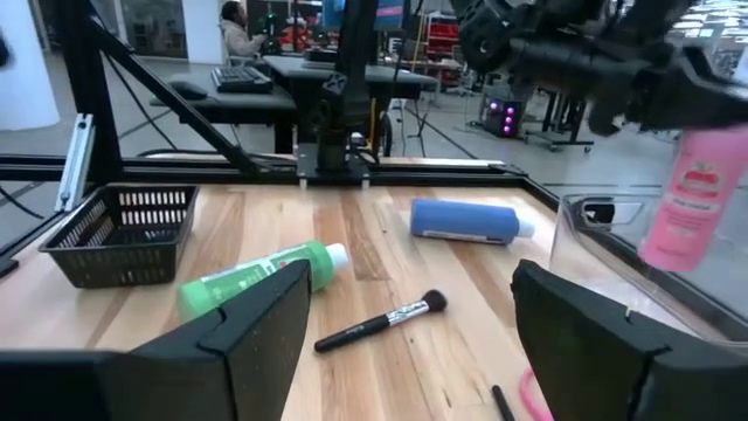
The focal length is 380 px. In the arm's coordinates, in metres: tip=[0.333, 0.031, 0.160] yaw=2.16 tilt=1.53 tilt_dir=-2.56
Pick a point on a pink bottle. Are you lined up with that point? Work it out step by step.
Pink bottle: pixel (693, 195)
Where the gripper would land if it went straight down: below the image
Gap right in the image ≈ 0.265 m
Gap up in the image ≈ 0.208 m
Image right, in the arm's axes = (cos(yaw), sin(yaw)) = (cos(2.16), sin(2.16)) = (-0.556, 0.831)
Image up, in the arm's axes = (-sin(yaw), cos(yaw)) = (-0.831, -0.556)
Move = gap right * image right + gap up * image up = 0.265 * (-0.556, 0.831) + 0.208 * (-0.831, -0.556) = (-0.320, 0.105) m
New position = tip + move = (0.333, 0.031) + (-0.320, 0.105) = (0.013, 0.136) m
Distance to move = sqrt((-0.320)^2 + 0.105^2) = 0.337 m
Lined up (within 0.02 m)? 0.337 >= 0.02, so no
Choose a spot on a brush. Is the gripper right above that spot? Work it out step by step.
Brush: pixel (381, 322)
Where the gripper would land if it went straight down: below the image
Gap right in the image ≈ 0.007 m
Gap up in the image ≈ 0.184 m
Image right, in the arm's axes = (cos(yaw), sin(yaw)) = (cos(2.16), sin(2.16)) = (-0.556, 0.831)
Image up, in the arm's axes = (-sin(yaw), cos(yaw)) = (-0.831, -0.556)
Move = gap right * image right + gap up * image up = 0.007 * (-0.556, 0.831) + 0.184 * (-0.831, -0.556) = (-0.157, -0.096) m
New position = tip + move = (0.333, 0.031) + (-0.157, -0.096) = (0.176, -0.065) m
Distance to move = sqrt((-0.157)^2 + (-0.096)^2) = 0.184 m
Lined up (within 0.02 m)? 0.184 >= 0.02, so no
